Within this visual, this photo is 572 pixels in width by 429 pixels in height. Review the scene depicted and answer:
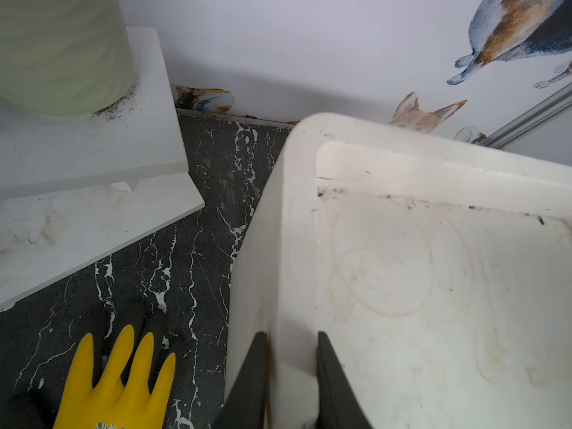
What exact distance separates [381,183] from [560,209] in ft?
0.467

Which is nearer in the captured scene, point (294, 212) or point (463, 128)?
point (294, 212)

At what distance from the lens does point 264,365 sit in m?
0.069

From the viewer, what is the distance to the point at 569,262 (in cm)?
16.6

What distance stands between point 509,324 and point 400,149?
0.398 ft

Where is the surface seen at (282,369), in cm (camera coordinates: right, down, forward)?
(-0.1, 4.4, 7.4)

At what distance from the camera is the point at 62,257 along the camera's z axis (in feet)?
0.911

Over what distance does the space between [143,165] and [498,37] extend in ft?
1.660

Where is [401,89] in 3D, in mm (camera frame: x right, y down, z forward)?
(207, -209, 418)

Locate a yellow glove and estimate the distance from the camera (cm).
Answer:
(116, 386), 24.8 cm

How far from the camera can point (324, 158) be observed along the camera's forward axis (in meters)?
0.113

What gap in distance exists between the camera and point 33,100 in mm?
160

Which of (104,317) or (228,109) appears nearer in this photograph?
(104,317)

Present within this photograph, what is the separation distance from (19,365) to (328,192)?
35.0 cm

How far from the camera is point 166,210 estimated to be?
1.065ft

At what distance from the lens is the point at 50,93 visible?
157mm

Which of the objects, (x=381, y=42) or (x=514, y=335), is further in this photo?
(x=381, y=42)

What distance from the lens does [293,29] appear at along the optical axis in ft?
1.019
